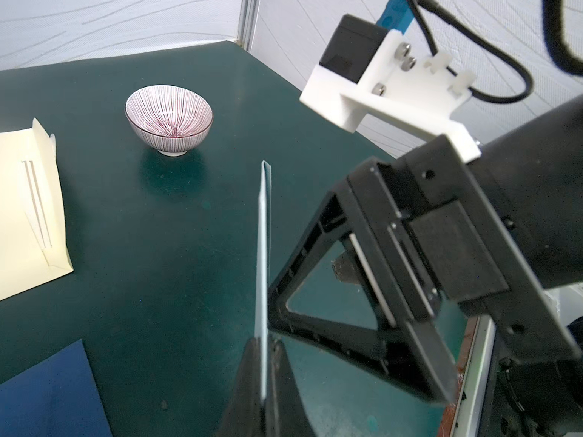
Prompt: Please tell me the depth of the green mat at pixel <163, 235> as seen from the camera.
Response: 28.2 cm

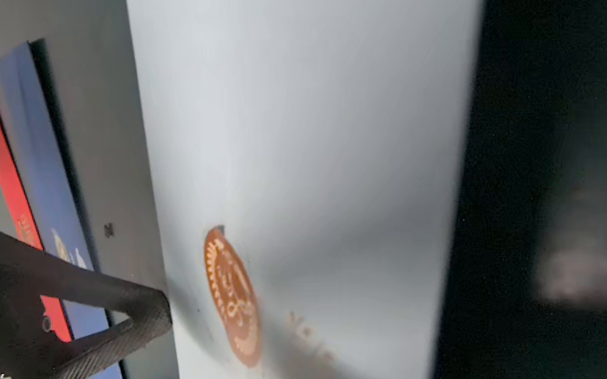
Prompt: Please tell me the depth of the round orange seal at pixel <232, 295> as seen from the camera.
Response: 12.2 cm

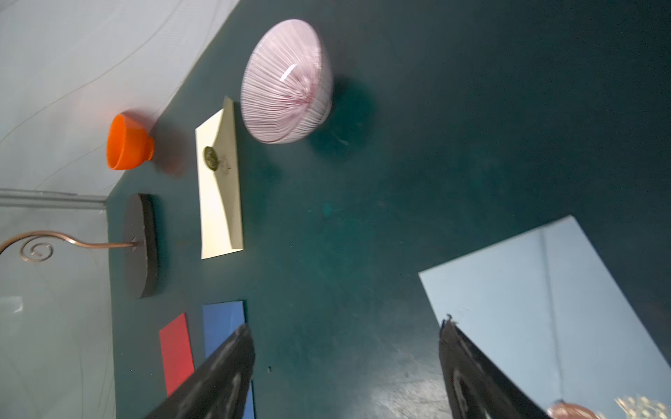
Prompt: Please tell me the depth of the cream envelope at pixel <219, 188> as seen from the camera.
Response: 31.5 cm

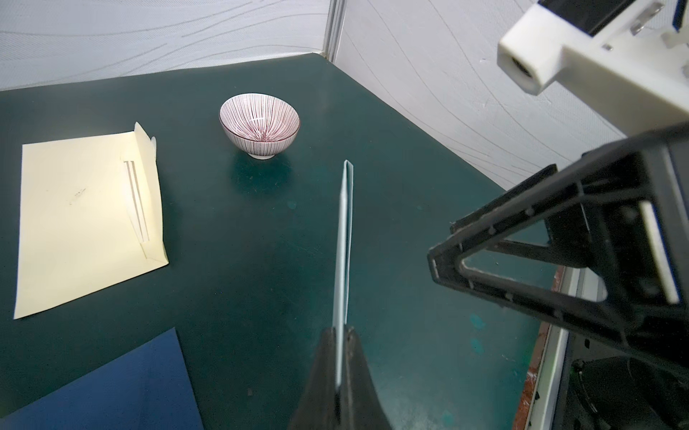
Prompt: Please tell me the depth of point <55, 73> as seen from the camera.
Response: 37.0 cm

